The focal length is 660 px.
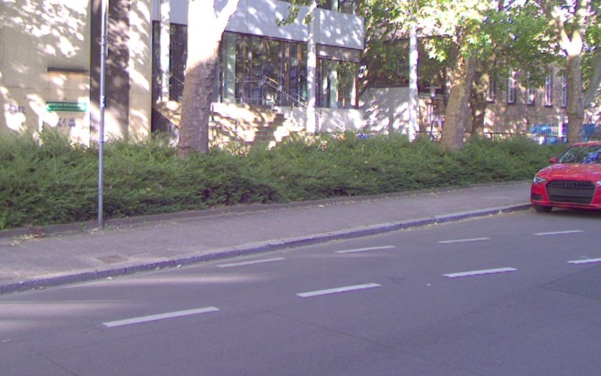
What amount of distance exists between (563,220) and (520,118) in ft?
149

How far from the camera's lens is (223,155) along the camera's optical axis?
11442 mm

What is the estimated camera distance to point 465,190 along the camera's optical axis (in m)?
16.3

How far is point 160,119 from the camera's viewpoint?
20519mm

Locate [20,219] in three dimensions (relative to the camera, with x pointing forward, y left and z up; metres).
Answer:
(8.32, 3.71, -0.43)

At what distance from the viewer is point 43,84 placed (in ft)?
54.4

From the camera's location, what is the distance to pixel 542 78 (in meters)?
48.6

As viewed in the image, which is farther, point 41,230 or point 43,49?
point 43,49

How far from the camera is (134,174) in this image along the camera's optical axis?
10.0 m

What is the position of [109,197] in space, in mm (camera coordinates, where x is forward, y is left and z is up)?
(9306, 2765, -155)

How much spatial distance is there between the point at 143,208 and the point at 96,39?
9575 mm

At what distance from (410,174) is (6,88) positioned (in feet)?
33.4

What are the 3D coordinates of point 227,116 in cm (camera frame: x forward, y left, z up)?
(2144, 242, 224)

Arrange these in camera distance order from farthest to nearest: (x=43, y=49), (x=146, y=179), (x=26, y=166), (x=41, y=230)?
(x=43, y=49) > (x=146, y=179) > (x=26, y=166) > (x=41, y=230)

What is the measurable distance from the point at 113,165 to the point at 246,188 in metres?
2.53

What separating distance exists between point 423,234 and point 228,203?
10.5 feet

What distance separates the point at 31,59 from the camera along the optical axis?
16.2 m

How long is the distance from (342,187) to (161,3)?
10212mm

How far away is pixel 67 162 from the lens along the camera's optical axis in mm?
9720

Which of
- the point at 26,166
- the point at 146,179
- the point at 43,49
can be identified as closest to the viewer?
the point at 26,166

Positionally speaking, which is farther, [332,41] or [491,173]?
[332,41]

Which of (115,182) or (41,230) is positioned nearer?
(41,230)

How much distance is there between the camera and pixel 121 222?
939 cm
